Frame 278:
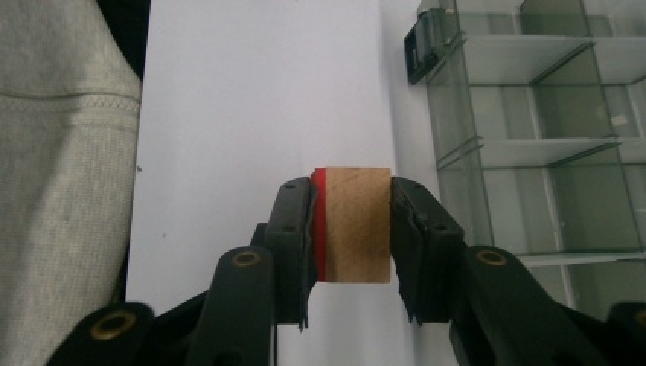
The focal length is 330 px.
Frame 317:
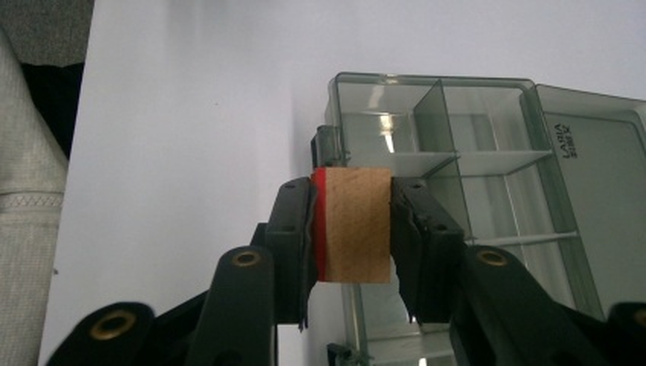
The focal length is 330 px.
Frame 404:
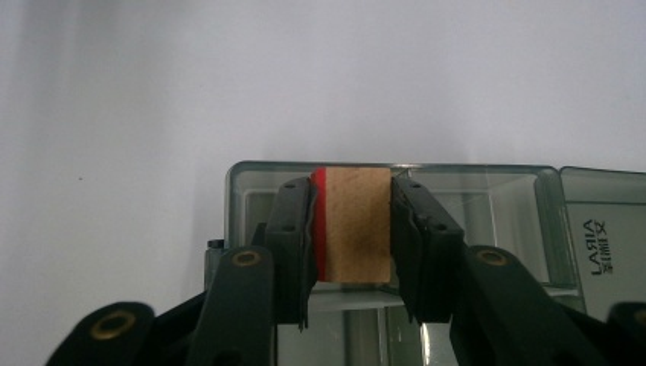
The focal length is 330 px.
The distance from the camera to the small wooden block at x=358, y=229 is 3.4 inches.
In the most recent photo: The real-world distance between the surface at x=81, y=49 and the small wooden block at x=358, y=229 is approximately 6.2 inches.
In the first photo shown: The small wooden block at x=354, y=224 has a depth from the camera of 3.4 inches.
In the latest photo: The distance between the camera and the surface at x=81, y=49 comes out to 6.0 inches.
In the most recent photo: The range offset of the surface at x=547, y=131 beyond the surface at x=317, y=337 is 1.8 inches.
